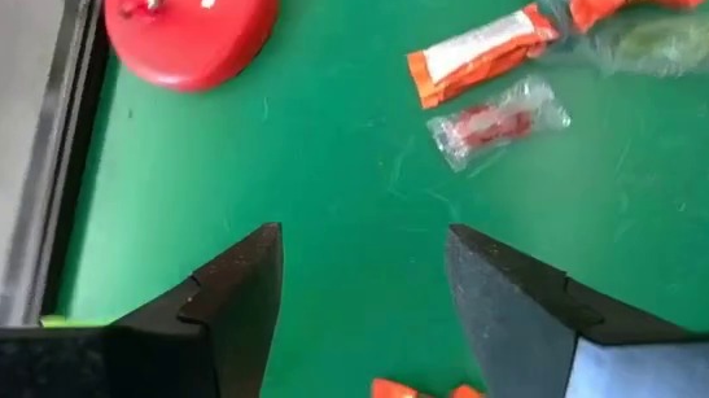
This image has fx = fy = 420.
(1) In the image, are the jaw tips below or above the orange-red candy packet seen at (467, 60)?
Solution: In the image, the jaw tips are below the orange-red candy packet seen at (467, 60).
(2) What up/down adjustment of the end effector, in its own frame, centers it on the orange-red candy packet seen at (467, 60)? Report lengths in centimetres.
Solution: It's 2.9 cm up in the gripper's frame.
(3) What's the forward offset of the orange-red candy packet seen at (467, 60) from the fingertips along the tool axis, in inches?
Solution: About 7.0 in along the axis.
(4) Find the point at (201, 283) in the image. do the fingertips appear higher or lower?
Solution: In the image, the fingertips appear higher than the point at (201, 283).
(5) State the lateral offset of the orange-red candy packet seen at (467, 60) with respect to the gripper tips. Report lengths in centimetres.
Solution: 7.8 cm right, roughly.
